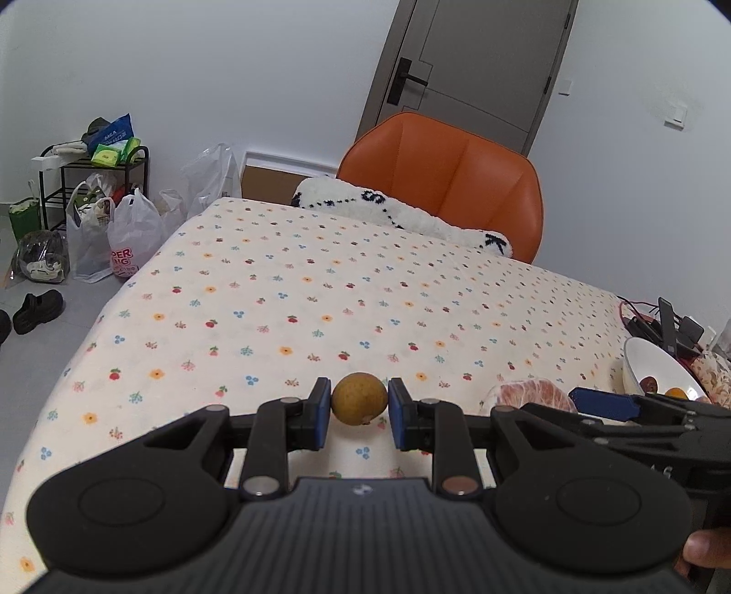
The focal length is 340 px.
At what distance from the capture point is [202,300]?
0.734ft

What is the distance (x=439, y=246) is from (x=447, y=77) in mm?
1368

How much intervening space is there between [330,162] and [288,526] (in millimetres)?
1664

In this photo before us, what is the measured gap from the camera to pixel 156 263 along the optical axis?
0.241 meters

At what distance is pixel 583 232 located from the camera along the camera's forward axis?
3.860ft

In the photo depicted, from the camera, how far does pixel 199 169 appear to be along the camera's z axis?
1.223m

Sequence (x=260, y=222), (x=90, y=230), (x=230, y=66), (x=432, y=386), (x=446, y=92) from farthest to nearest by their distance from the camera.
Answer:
1. (x=446, y=92)
2. (x=230, y=66)
3. (x=90, y=230)
4. (x=260, y=222)
5. (x=432, y=386)

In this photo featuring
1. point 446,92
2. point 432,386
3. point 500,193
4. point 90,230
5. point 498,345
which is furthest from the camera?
point 446,92

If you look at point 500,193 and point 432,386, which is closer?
point 432,386

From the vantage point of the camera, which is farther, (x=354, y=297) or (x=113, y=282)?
(x=113, y=282)

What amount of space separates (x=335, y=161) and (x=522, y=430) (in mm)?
1632

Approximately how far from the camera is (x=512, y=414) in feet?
0.315

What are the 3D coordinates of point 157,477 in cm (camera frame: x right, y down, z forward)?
(-4.2, 3.6, 5.4)

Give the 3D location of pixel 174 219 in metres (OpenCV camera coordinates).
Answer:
(-0.826, -0.379, 1.304)

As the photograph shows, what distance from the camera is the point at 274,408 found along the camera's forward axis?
0.333ft

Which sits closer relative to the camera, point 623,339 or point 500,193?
point 623,339

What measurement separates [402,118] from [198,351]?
75.8 centimetres

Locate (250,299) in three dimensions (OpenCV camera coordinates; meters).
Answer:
(-0.082, -0.004, 0.242)

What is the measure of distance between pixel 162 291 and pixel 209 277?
4.0 cm

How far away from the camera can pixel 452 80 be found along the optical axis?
1320mm

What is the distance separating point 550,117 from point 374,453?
74.02 inches

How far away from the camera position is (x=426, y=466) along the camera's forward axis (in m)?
0.167

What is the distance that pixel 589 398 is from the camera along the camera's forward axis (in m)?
0.204
